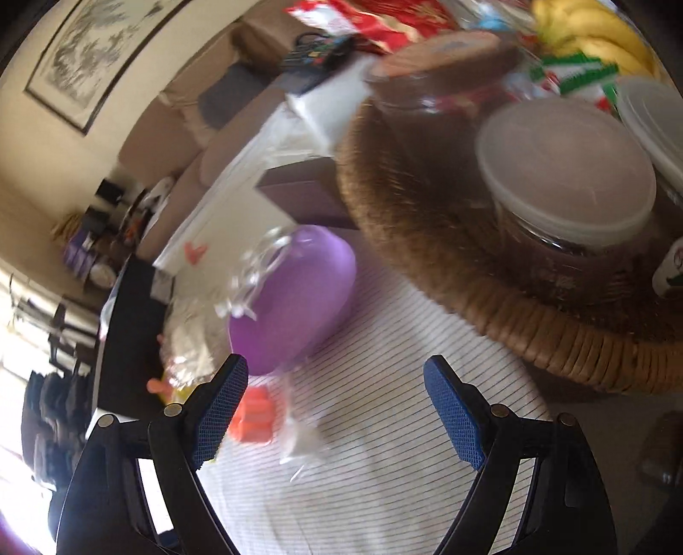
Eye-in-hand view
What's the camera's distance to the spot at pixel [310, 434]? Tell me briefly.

0.170 metres.

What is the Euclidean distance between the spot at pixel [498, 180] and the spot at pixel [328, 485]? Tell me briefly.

0.198 metres or so.

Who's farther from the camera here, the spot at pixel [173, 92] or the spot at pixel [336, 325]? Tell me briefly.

That would be the spot at pixel [173, 92].

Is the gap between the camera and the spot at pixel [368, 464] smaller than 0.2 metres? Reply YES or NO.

YES

